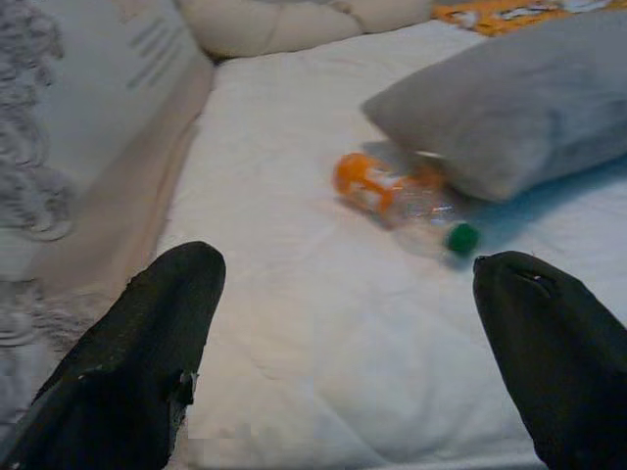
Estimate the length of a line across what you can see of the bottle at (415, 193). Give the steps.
Physical span ≈ 7.5 cm
Edges: (389, 226), (435, 169)
Span in pixels = sqrt((435 - 389)^2 + (226 - 169)^2) = 73 px
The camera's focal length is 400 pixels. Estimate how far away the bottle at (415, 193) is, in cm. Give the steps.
Depth = focal length * physical span / span in pixels = 400 * 7.5 / 73 = 41.1 cm
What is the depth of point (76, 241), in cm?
39.7
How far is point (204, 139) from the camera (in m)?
0.714
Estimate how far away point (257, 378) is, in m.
0.326
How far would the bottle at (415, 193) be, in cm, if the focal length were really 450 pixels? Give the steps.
Depth = focal length * physical span / span in pixels = 450 * 7.5 / 73 = 46.2 cm
